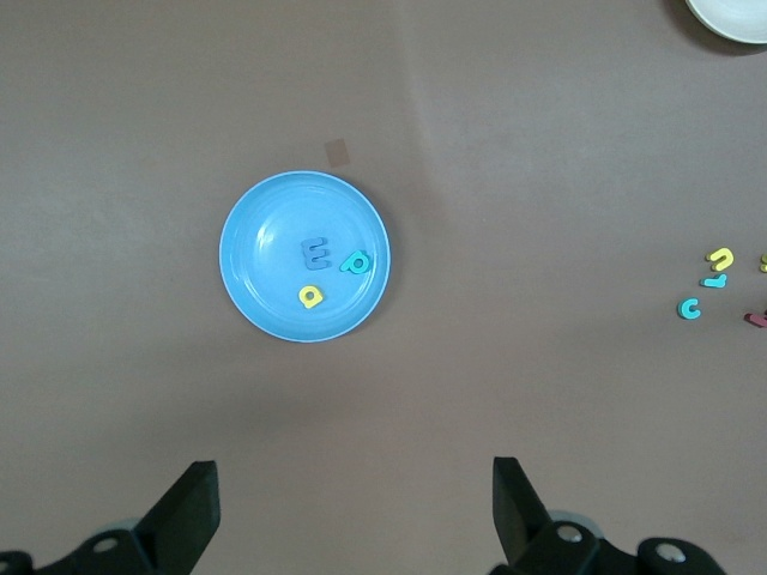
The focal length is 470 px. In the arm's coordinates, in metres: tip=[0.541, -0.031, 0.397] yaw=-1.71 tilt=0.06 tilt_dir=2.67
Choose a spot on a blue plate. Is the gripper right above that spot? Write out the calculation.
Blue plate: pixel (305, 256)
Where the gripper would land: (385, 295)
Error right in the picture ≈ -0.096 m
Error up in the picture ≈ 0.048 m
Picture right, in the arm's axes = (cos(yaw), sin(yaw)) = (cos(-1.71), sin(-1.71)) = (-0.139, -0.990)
Picture up, in the arm's axes = (-sin(yaw), cos(yaw)) = (0.990, -0.139)
Move = error right × picture right + error up × picture up = -0.096 × (-0.139, -0.990) + 0.048 × (0.990, -0.139) = (0.061, 0.088) m
New position = tip + move = (0.541, -0.031) + (0.061, 0.088) = (0.602, 0.057) m
Distance to move = √(0.061² + 0.088²) = 0.107 m
Lined up (within 0.02 m)? 0.107 ≥ 0.02, so no
